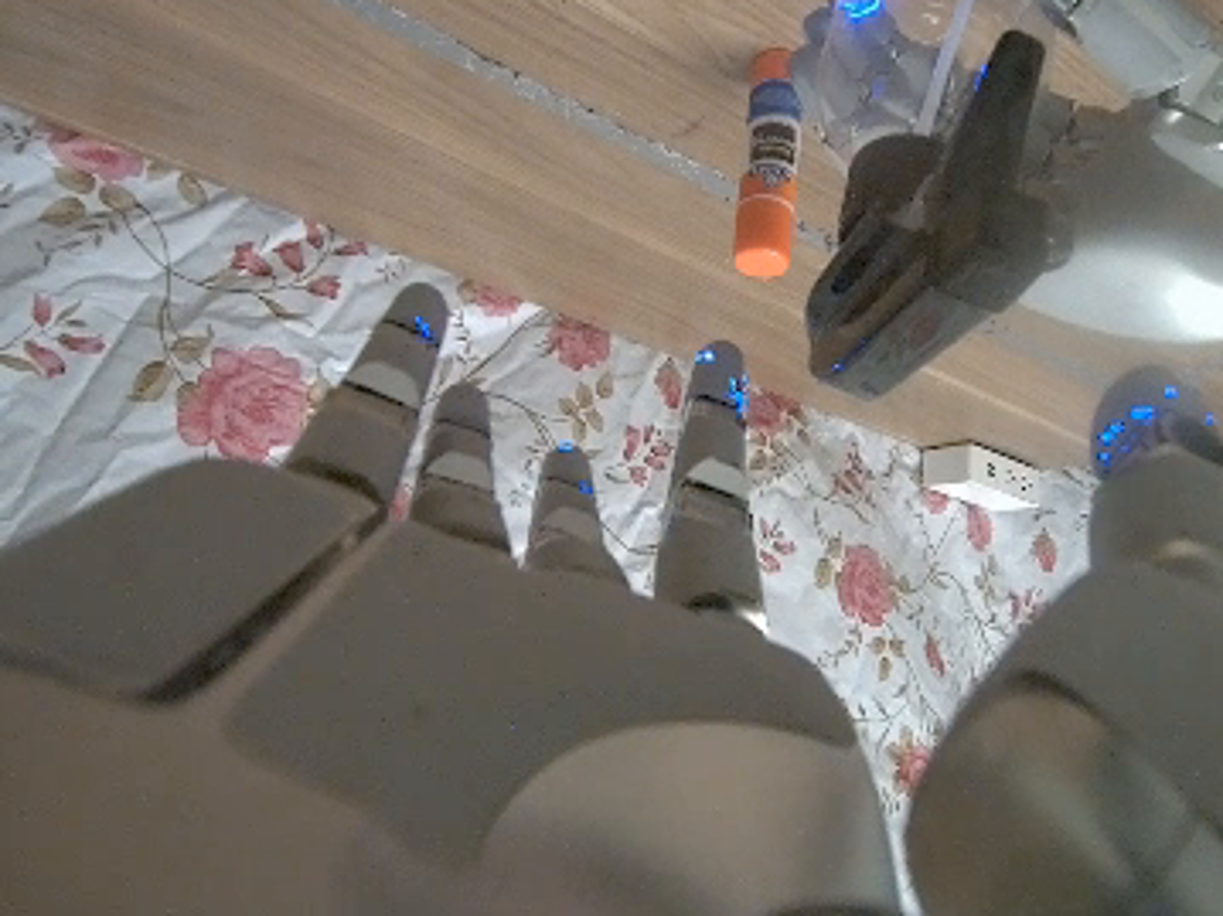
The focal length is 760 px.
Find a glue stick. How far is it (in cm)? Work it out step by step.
Pixel: (775, 103)
Endpoints: (760, 278), (781, 50)
Apparent size = √((781 − 760)² + (278 − 50)²) = 229 px
Physical size ≈ 10.7 cm
Distance = focal length × physical size / apparent size = 760 × 10.7 / 229 = 35.5 cm
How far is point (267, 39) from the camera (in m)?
0.408
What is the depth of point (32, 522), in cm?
47.2
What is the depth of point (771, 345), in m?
0.705
